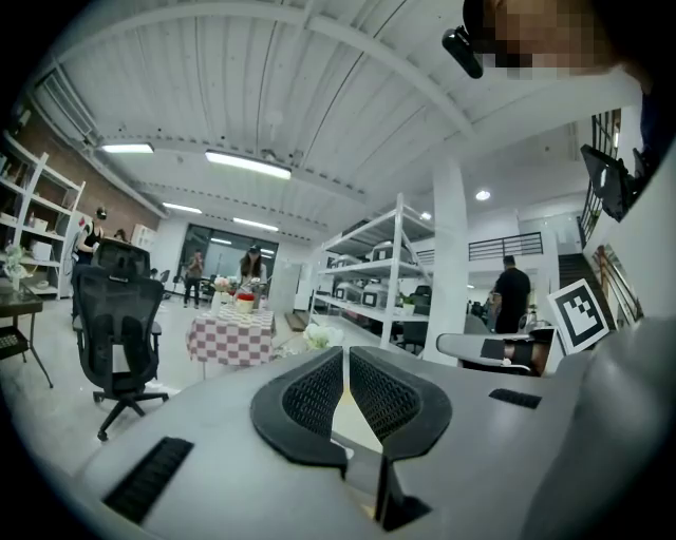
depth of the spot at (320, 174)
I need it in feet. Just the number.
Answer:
7.8
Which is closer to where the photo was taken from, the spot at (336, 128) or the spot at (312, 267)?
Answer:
spot at (336, 128)
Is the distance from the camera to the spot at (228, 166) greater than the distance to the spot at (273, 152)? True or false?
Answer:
True.
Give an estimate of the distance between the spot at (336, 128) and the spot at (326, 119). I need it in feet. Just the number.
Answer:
0.5
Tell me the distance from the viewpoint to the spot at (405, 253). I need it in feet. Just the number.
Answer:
4.8
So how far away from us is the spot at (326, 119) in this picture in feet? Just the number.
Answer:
4.5
